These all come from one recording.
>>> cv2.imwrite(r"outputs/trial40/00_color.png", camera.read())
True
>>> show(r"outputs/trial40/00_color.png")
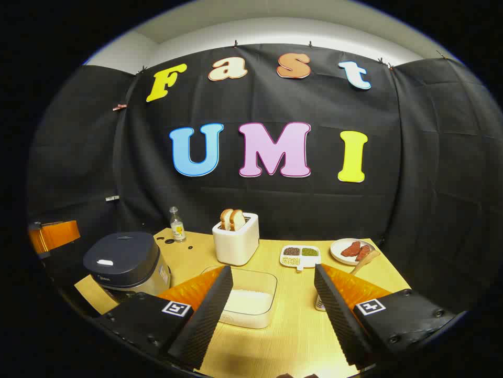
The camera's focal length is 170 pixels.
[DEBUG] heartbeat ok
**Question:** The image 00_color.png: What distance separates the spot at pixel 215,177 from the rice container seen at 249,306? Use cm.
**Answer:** They're about 68.6 cm apart.

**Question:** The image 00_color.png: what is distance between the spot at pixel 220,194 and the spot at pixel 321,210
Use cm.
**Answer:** Close to 54.0 cm.

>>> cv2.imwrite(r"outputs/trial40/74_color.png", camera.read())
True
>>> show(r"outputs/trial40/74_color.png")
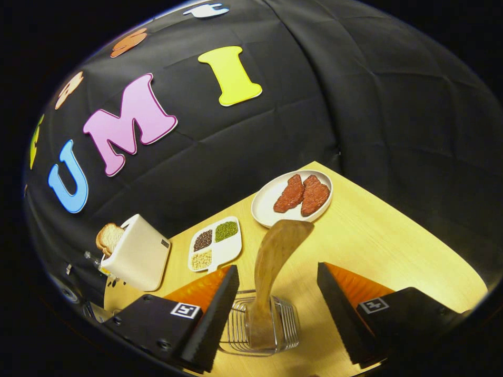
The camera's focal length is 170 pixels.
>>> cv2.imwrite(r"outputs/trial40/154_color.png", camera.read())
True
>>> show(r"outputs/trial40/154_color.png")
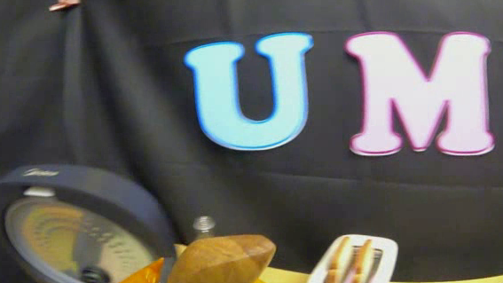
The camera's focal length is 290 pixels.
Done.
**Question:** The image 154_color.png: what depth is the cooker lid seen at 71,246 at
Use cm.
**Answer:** 26.7 cm, roughly.

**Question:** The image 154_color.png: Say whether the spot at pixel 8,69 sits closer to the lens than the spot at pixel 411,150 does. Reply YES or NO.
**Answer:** NO

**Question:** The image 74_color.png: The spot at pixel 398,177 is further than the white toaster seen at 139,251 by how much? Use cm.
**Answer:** Around 19.3 cm deeper.

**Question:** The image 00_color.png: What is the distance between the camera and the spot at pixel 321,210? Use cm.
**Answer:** Roughly 81.7 cm.

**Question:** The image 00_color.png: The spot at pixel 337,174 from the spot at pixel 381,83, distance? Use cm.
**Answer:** 86.9 cm

